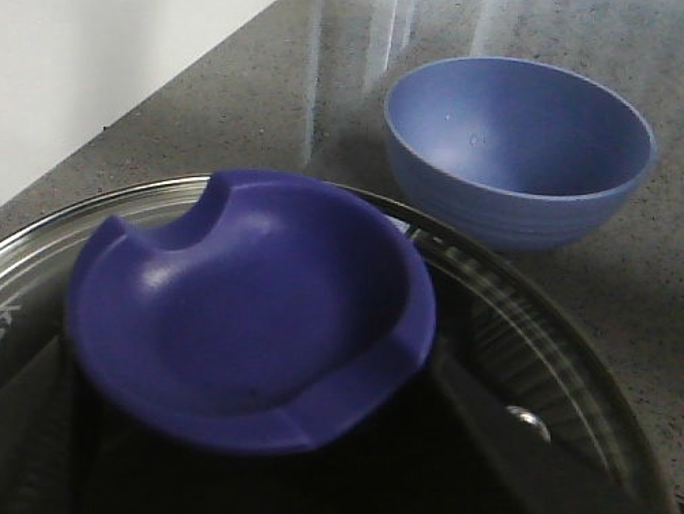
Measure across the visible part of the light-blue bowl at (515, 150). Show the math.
True span ≈ 14.7 cm
Edge pixels: (396, 85), (619, 206)
Span in pixels = √((619 − 396)² + (206 − 85)²) = 254 px
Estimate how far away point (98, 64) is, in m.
0.466
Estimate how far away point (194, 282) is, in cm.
11.5
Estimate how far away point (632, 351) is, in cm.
34.6
